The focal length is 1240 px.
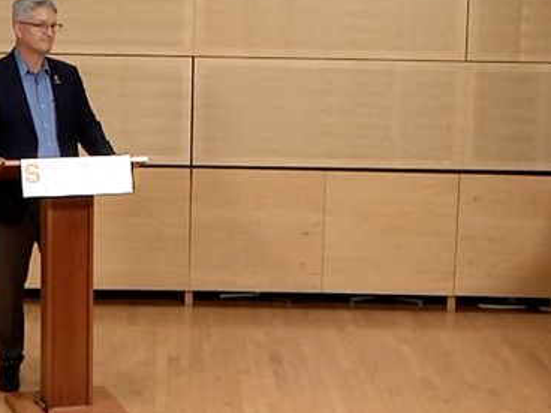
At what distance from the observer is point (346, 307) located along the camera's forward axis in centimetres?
692

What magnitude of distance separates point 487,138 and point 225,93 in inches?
56.8

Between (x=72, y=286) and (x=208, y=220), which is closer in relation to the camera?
(x=72, y=286)

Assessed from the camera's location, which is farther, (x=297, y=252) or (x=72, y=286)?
(x=297, y=252)

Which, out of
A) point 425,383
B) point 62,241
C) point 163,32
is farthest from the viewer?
point 163,32

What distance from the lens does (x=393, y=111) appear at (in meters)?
6.78

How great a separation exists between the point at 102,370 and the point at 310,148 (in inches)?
75.6

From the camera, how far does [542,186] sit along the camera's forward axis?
271 inches

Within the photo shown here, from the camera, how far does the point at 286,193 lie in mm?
6818

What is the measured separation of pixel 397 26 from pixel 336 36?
0.33 meters

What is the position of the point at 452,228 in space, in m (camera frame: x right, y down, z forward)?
(0.97, 0.12, 6.90)

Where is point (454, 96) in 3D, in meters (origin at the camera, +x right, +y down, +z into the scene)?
(0.96, -0.59, 6.79)

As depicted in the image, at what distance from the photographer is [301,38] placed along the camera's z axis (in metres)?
6.71

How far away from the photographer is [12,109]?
4822mm

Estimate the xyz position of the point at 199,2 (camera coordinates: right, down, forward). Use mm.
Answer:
(-405, -1094, 6643)

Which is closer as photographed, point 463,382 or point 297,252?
point 463,382

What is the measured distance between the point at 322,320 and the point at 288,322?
0.64 feet

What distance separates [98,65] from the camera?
6.64 metres

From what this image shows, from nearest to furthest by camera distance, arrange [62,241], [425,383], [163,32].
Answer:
[62,241]
[425,383]
[163,32]

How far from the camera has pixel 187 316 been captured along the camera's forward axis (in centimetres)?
662

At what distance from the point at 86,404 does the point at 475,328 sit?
2.52 metres

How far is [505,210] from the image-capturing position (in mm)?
6897

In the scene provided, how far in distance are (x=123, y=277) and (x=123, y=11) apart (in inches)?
57.2
